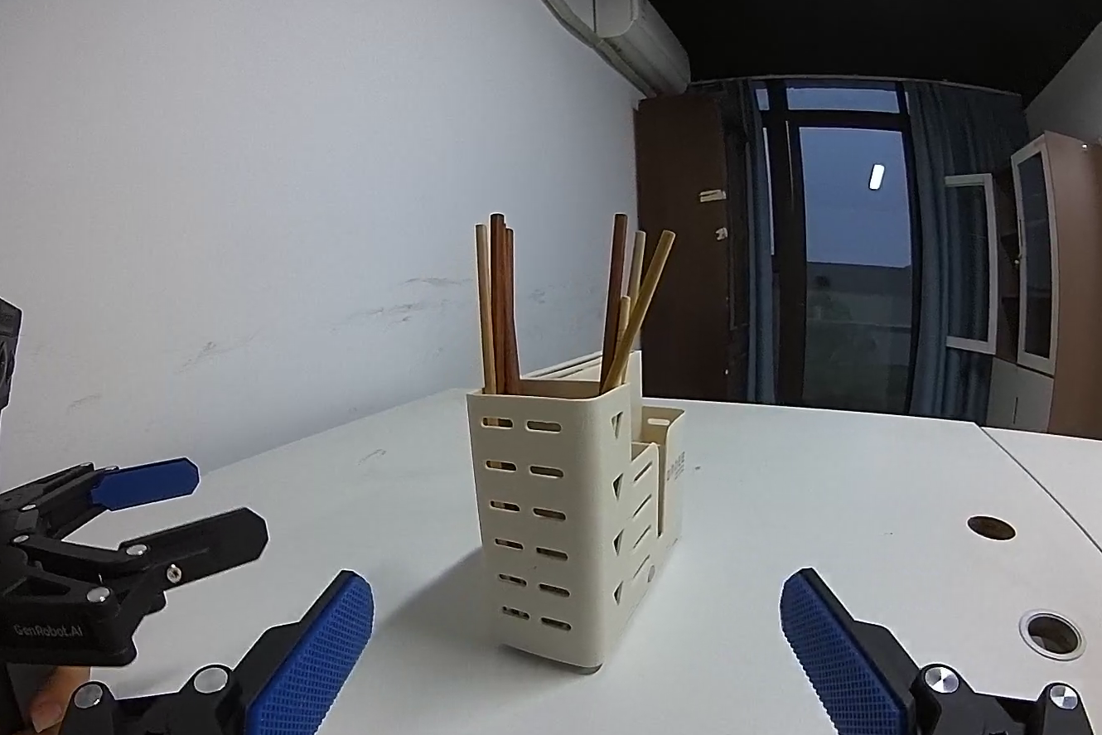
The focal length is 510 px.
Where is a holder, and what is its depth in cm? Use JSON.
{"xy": [577, 473], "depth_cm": 23.9}
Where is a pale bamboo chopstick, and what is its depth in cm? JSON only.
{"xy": [627, 335], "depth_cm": 25.7}
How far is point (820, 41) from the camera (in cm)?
195.9
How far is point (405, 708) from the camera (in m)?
0.245
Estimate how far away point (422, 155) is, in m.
1.054
